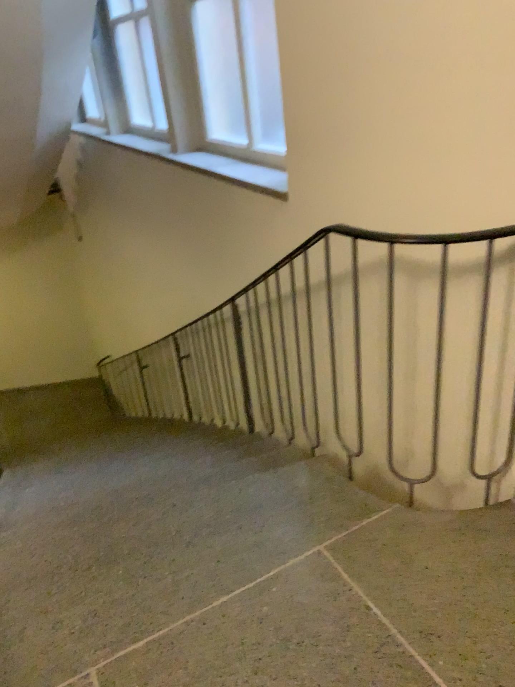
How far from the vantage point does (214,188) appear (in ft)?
11.3

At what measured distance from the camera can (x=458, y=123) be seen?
1.66 metres

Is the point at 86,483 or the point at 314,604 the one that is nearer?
the point at 314,604

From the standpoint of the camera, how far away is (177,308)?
176 inches

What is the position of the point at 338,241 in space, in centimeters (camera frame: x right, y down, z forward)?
(32, -37, 224)

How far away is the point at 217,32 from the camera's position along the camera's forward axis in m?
3.25

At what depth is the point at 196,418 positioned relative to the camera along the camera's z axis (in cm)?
453

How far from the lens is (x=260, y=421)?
11.7 feet

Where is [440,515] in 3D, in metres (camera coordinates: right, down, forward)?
(0.60, 0.58, 1.86)

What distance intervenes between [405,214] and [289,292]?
0.61 meters

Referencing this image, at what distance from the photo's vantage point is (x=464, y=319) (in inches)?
73.6

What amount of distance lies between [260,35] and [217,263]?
4.87 feet

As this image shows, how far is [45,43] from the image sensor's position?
12.0ft

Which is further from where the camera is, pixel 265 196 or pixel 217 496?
pixel 265 196

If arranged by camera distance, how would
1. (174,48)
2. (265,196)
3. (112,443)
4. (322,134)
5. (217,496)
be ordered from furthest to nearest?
(112,443)
(174,48)
(265,196)
(322,134)
(217,496)

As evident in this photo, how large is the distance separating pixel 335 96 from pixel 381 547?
1.57 meters

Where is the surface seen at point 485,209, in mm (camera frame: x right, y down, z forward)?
(661, -365, 1657)

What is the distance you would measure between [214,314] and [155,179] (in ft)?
3.99

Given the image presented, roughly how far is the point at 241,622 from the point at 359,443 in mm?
752

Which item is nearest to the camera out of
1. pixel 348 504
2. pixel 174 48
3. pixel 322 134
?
pixel 348 504

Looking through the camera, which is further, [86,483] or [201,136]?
[201,136]

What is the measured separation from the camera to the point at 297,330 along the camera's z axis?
289 centimetres

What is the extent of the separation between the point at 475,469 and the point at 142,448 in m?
2.41
